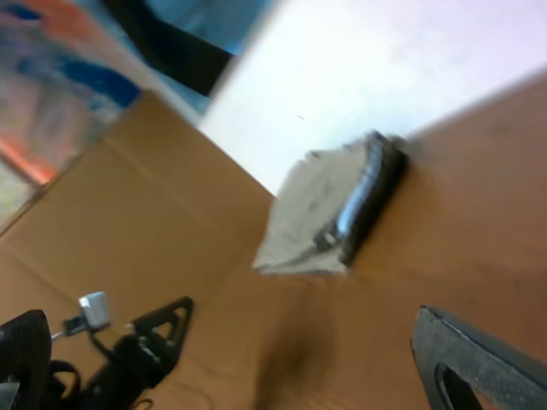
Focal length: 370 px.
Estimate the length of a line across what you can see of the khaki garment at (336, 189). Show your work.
Physical span ≈ 29.0 cm
Edges: (288, 272), (370, 132)
Span in the image = √((370 − 288)² + (272 − 132)²) = 162 px
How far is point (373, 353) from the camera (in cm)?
38.8
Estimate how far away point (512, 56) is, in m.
0.507
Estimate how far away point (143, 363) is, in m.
0.396
